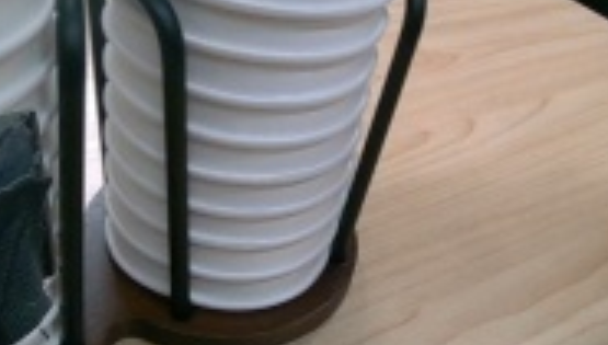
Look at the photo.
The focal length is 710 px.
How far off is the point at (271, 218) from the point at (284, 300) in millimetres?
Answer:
41 millimetres.
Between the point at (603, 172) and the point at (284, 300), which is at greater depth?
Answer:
The point at (603, 172).
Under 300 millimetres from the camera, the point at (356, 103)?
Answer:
Yes.
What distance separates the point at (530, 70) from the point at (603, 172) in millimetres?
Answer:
106 millimetres.
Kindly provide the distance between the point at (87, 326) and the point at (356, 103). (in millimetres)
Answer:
115 millimetres.
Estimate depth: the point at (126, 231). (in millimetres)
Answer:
246 millimetres.
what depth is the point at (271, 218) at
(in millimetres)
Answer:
229 millimetres.
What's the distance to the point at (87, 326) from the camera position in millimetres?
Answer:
239 millimetres.
